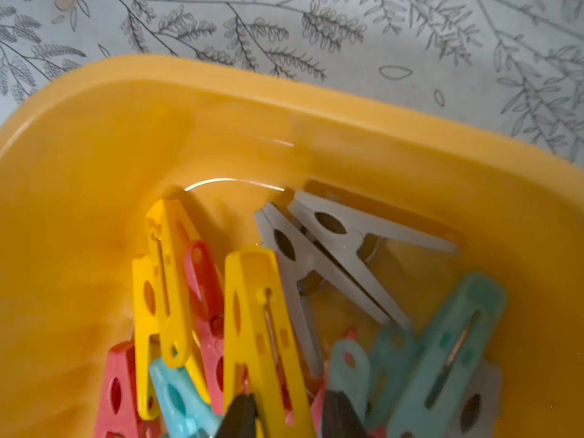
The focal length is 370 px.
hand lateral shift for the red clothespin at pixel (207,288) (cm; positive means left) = 2.9
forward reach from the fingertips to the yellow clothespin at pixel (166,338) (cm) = 3.3
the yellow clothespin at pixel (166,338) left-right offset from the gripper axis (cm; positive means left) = 4.3
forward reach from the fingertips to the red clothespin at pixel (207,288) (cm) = 4.0
